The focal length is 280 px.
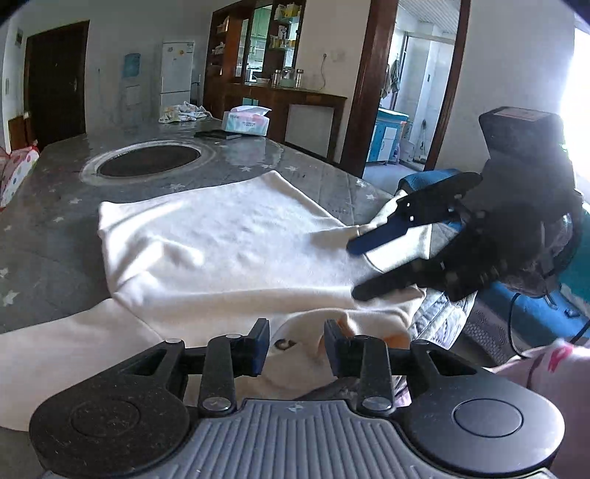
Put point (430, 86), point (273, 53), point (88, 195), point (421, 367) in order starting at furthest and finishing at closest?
point (430, 86), point (273, 53), point (88, 195), point (421, 367)

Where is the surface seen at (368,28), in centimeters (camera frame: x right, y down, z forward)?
(59.1, -190.2, 161.5)

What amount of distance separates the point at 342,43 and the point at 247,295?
257.3 centimetres

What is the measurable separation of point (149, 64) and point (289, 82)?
2.639 m

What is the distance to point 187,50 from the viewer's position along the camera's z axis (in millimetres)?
2888

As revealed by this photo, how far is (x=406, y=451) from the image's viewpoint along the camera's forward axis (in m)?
0.043

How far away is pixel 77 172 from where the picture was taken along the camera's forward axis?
0.428 metres

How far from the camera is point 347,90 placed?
80.32 inches

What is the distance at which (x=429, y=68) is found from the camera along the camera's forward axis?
295.5 cm

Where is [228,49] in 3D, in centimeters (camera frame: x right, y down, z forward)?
(-105.2, -318.5, 319.3)

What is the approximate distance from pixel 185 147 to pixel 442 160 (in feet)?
5.683

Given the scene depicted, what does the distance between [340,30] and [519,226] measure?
103.81 inches

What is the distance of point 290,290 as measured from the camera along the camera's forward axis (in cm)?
23.0

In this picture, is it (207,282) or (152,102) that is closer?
(207,282)

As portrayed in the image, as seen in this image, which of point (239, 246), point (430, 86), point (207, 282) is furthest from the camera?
point (430, 86)

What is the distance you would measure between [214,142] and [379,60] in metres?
2.026

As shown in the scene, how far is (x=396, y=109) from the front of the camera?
344.5cm

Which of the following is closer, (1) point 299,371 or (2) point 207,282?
(1) point 299,371

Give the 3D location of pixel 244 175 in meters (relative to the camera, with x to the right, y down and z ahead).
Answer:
(-0.093, -0.144, 0.459)

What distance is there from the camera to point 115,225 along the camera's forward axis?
266mm

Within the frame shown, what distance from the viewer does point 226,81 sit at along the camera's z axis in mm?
3541

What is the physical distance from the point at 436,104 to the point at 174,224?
435.3cm

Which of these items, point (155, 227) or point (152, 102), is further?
point (152, 102)
